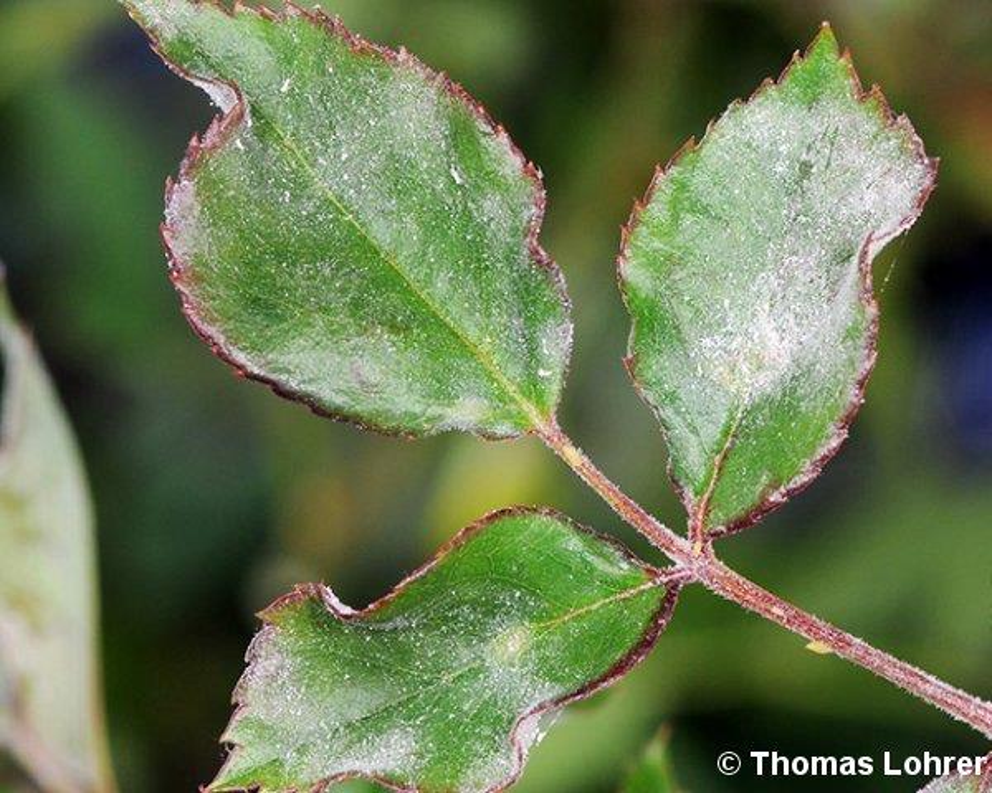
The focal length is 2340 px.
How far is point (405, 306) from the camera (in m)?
0.17
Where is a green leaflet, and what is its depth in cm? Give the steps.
Position in the image: (769, 284)
Edges: (700, 527), (829, 32)
Apparent span = √((829 - 700)² + (527 - 32)²) = 512 px
Physical span ≈ 3.8 cm
Depth = focal length · physical span / apparent span = 2340 · 3.8 / 512 = 17.4 cm
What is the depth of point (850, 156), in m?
0.17
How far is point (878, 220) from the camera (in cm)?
17.1
